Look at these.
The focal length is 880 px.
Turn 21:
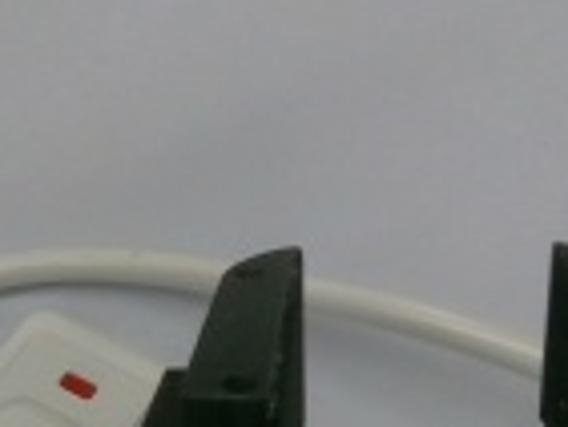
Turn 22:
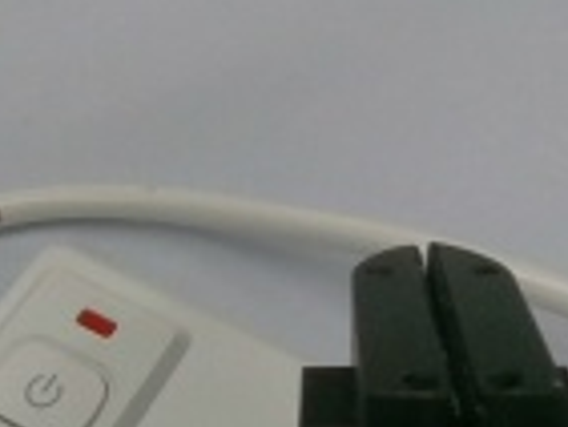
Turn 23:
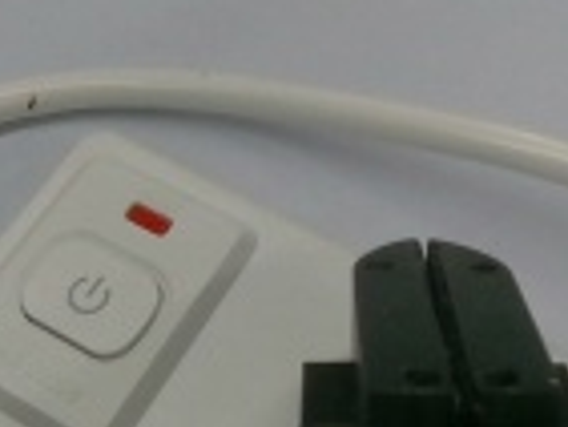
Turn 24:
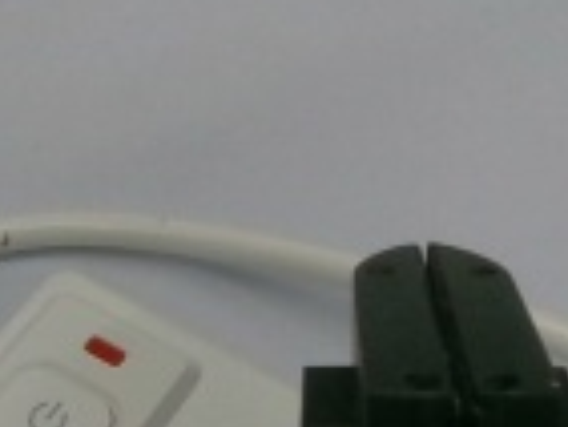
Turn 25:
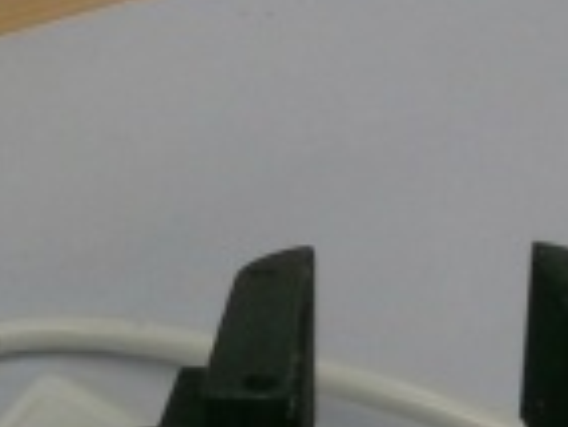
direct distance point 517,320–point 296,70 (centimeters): 10.7
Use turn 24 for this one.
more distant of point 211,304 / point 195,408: point 211,304
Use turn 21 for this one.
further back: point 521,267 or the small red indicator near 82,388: point 521,267
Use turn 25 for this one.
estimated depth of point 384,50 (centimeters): 27.9
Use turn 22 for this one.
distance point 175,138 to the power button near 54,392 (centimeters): 7.8
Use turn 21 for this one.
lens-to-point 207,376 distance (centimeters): 7.8
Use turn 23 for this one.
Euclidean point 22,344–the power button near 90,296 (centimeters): 1.1
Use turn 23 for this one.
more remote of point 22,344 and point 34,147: point 34,147
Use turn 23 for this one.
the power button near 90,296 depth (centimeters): 11.9
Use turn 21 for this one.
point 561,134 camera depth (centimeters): 21.7
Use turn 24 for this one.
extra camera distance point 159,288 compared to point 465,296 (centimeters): 8.5
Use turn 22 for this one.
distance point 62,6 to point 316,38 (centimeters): 6.4
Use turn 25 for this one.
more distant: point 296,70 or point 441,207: point 296,70
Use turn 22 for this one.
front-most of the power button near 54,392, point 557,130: power button near 54,392
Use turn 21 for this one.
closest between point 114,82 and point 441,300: point 441,300
